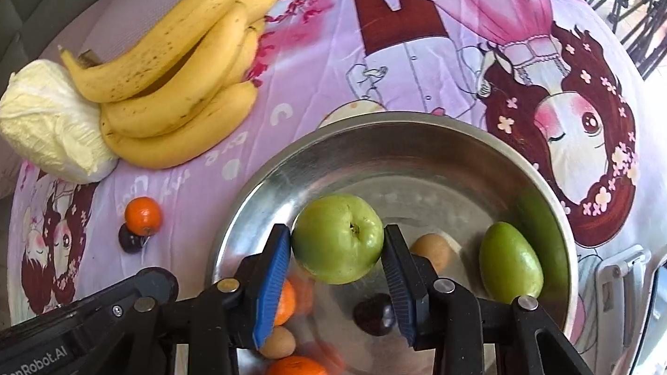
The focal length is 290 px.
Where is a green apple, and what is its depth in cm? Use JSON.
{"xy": [337, 238], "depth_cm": 10.6}
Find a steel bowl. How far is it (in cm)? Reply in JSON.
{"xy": [279, 172], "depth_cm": 18.4}
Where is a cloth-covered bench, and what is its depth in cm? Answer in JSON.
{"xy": [373, 50], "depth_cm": 24.1}
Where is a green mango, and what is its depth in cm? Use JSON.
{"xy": [510, 263], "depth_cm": 13.0}
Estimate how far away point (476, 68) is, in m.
0.210
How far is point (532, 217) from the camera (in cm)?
14.6
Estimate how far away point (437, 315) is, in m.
0.070
